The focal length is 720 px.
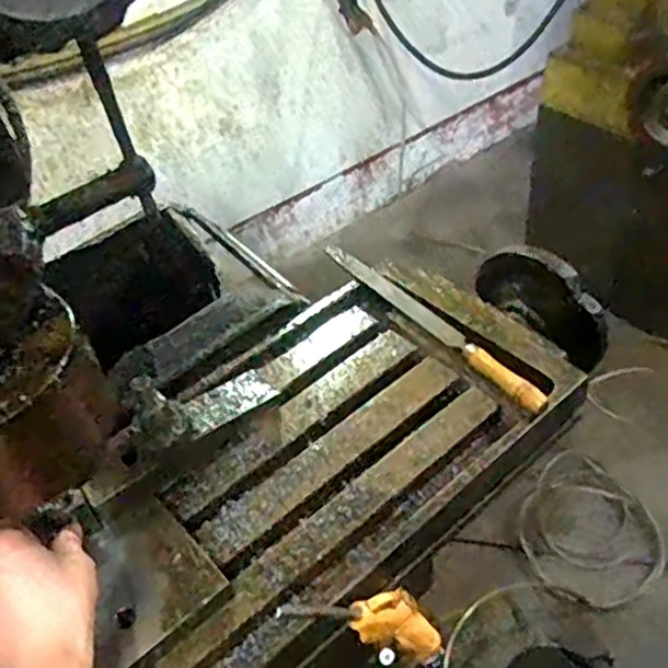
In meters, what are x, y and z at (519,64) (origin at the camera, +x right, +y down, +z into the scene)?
(0.612, -0.890, 2.363)

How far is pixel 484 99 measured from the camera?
2.30 metres

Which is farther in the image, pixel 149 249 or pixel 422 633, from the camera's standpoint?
pixel 149 249

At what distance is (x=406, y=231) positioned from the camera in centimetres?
235.0

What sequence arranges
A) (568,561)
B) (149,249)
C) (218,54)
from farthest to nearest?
(218,54) → (568,561) → (149,249)

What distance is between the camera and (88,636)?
0.41 metres

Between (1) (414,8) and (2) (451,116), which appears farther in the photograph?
(2) (451,116)

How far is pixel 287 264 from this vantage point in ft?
7.17

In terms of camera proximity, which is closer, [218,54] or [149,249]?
[149,249]

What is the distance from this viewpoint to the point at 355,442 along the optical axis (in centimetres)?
58.1

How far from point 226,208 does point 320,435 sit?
1456 mm

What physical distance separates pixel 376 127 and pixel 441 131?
29.0 cm

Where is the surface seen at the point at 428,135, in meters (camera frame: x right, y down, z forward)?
(0.303, -0.636, 2.294)

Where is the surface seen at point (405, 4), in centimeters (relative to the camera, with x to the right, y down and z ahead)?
(20.0, -92.0, 200.2)

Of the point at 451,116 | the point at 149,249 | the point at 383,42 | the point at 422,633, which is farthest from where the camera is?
the point at 451,116

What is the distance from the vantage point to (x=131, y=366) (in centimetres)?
62.7

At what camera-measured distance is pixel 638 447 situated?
5.521 feet

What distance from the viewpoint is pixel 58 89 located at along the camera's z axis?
150.4 cm

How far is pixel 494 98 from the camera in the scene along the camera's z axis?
93.78 inches

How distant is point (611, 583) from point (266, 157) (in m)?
1.32

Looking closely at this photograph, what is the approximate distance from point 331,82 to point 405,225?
58.0cm

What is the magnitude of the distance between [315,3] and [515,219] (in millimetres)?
1091

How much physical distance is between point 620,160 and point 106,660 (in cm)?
159.7
